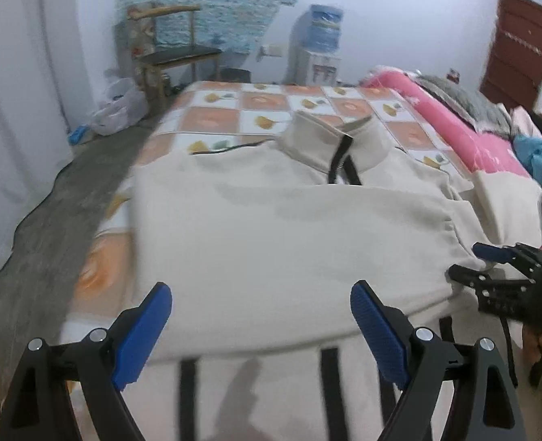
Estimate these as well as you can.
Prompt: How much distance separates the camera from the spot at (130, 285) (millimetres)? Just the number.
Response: 193

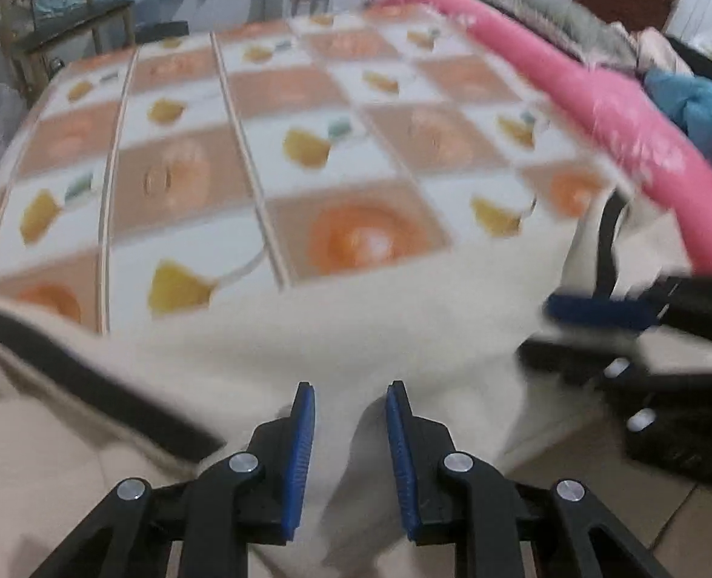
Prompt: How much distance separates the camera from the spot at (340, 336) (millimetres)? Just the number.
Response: 143

